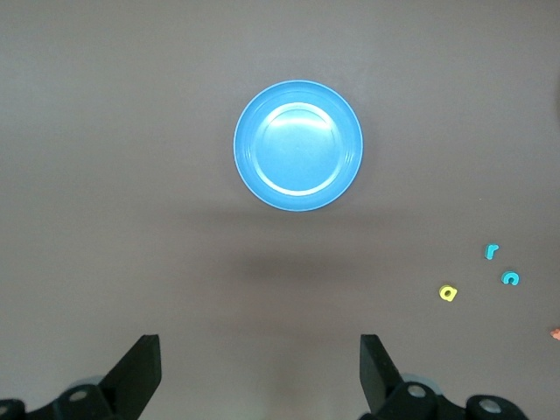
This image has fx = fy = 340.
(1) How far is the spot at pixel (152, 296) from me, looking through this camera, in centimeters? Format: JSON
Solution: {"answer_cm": 61.0}
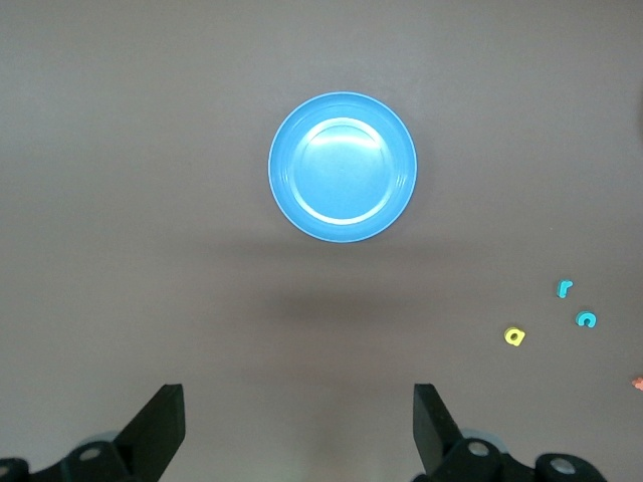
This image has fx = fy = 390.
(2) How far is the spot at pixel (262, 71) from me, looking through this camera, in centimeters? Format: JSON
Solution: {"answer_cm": 52.1}
